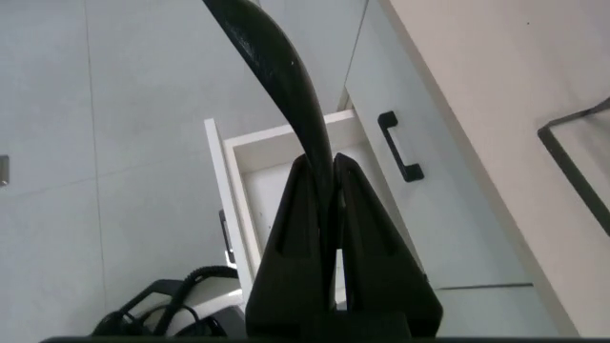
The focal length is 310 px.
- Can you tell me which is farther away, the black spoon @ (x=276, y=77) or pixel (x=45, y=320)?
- pixel (x=45, y=320)
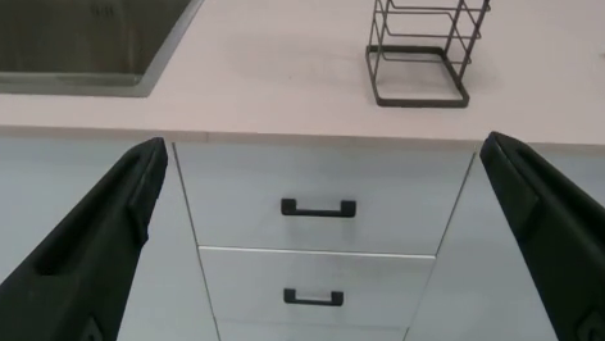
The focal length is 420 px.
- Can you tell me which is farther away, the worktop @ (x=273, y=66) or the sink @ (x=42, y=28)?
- the sink
